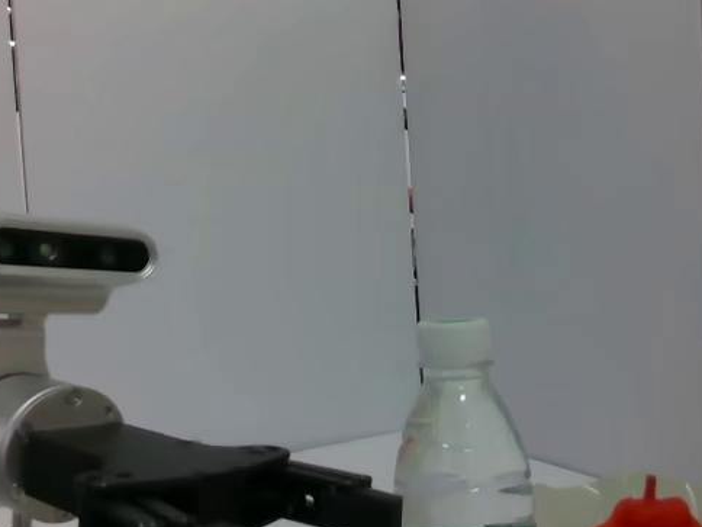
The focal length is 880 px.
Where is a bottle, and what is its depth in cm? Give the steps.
Position in the image: (466, 487)
Endpoints: (396, 466), (527, 460)
Apparent size = sqrt((527 - 396)**2 + (466 - 460)**2) = 131 px
True size ~ 5.6 cm
Distance from the camera = focal length * true size / apparent size = 880 * 5.6 / 131 = 37.6 cm
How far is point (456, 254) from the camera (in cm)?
92.7
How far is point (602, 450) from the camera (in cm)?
75.2
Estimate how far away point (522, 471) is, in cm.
37.9
